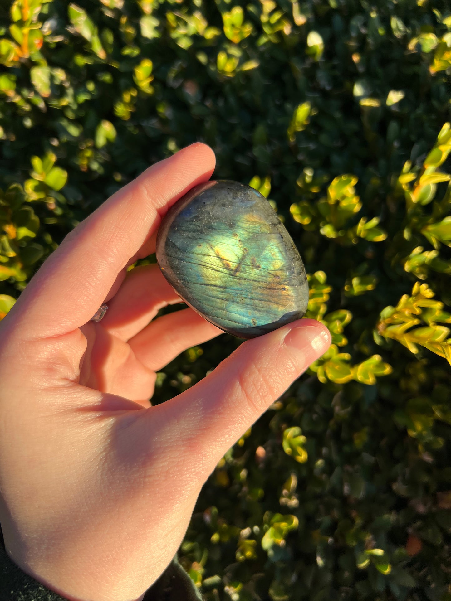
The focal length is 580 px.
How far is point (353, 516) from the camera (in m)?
0.21
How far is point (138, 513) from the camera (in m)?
0.16
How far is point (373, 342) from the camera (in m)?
0.21
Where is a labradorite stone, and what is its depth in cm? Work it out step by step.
Pixel: (232, 259)
Opposite edges: (181, 199), (286, 322)
Span in the image = √((286 − 181)² + (322 − 199)²) = 162 px
True span ≈ 5.0 cm
Distance = focal length × true span ÷ span in the image = 580 × 5.0 ÷ 162 = 17.9 cm
